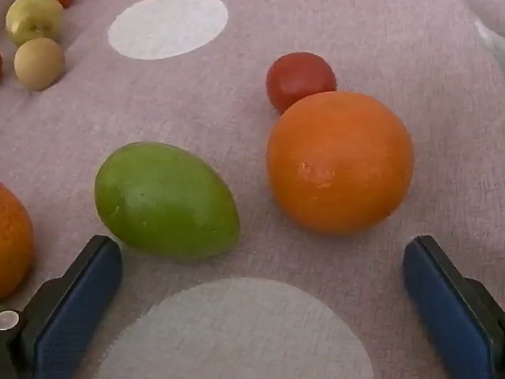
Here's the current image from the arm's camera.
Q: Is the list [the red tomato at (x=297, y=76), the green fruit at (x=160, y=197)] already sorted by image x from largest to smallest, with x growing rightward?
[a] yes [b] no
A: a
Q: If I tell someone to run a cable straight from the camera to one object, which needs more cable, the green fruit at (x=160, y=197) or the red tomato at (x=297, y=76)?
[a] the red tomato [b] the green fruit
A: a
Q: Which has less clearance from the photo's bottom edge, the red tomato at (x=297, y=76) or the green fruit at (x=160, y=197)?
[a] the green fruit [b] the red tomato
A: a
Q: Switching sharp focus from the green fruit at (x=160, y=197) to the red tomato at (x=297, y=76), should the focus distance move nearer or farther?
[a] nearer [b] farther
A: b
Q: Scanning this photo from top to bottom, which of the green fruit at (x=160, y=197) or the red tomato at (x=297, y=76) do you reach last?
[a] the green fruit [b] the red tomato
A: a
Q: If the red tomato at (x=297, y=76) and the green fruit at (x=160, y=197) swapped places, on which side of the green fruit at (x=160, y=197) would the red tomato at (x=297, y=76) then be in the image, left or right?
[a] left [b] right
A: a
